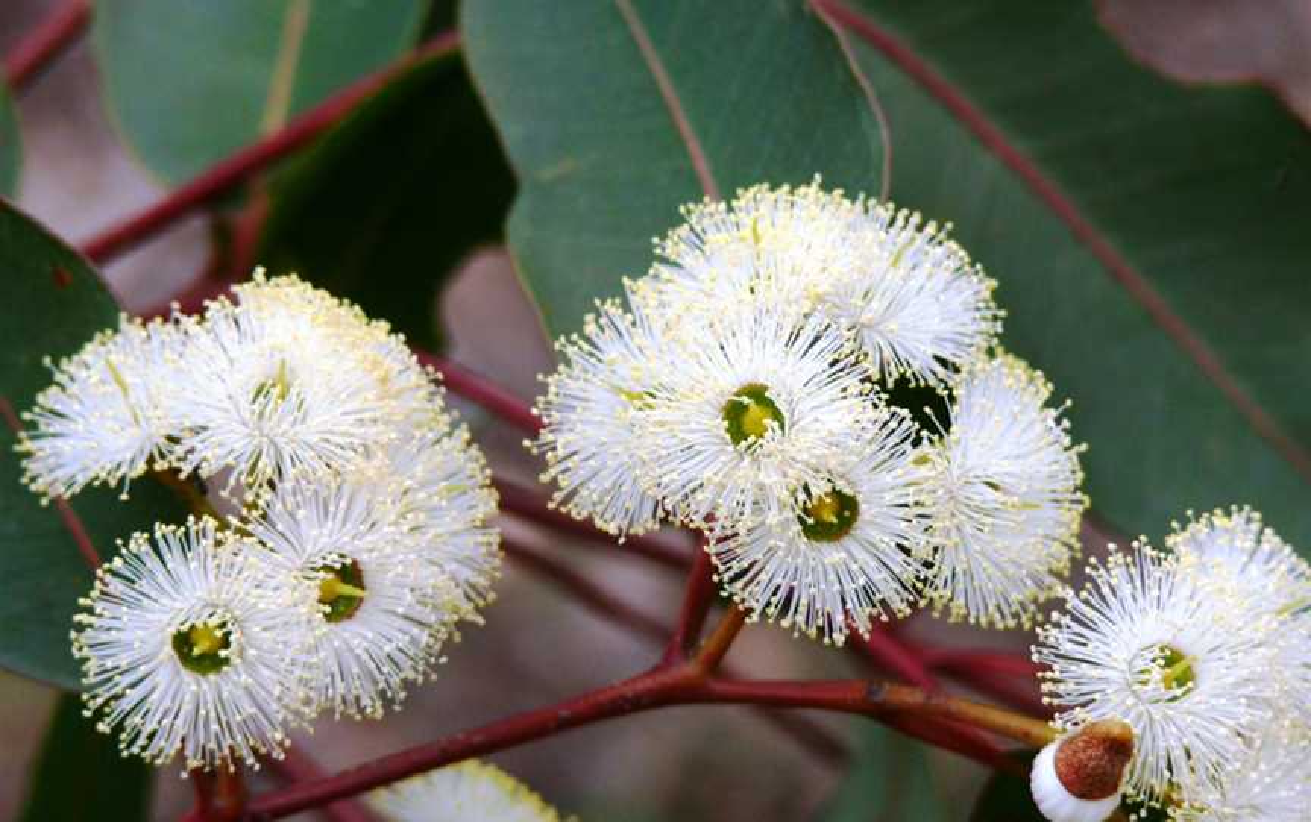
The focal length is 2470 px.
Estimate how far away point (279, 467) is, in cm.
22.9
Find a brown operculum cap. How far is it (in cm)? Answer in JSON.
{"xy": [1094, 759], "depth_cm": 20.3}
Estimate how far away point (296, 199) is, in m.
0.323
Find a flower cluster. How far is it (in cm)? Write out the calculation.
Location: (821, 419)
Edge pixels: (589, 319), (1076, 528)
Apparent span = sqrt((1076 - 589)^2 + (528 - 319)^2) = 530 px
Physical span ≈ 4.9 cm
Distance = focal length * physical span / apparent span = 2470 * 4.9 / 530 = 22.8 cm
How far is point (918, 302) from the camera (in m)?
0.231
